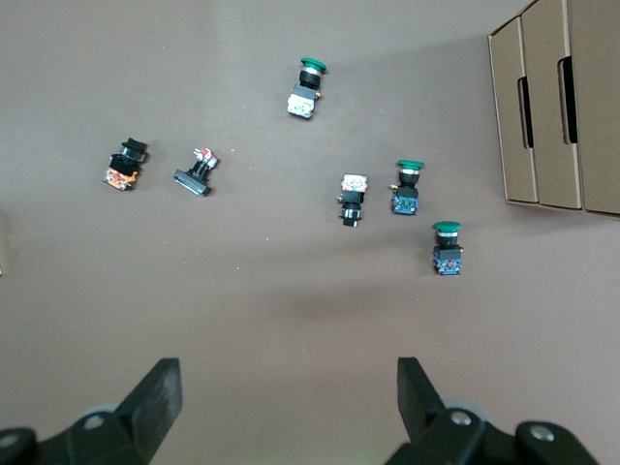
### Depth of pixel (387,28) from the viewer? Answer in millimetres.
538 mm

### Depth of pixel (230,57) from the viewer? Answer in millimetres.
548 mm

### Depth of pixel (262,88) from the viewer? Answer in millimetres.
555 mm

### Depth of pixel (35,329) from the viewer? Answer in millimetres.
625 mm

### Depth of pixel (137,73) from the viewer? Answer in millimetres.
554 mm

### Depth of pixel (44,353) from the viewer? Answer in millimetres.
631 mm

